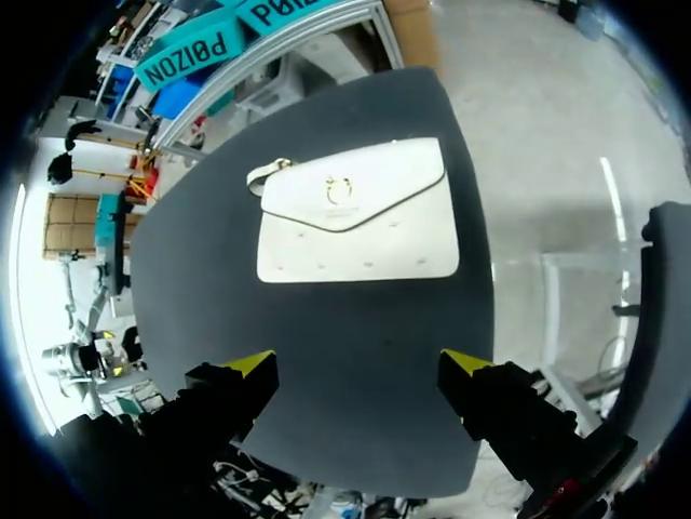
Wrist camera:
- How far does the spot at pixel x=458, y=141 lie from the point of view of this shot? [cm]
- About 21.3 centimeters from the camera.
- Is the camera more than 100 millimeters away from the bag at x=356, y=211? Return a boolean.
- True
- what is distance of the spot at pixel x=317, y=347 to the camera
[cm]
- Around 27.9 centimeters.
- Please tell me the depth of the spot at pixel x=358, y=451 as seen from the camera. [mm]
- It's 261 millimeters away.
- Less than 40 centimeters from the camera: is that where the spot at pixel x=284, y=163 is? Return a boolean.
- True
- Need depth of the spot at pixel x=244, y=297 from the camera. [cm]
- Its depth is about 32.4 centimeters.
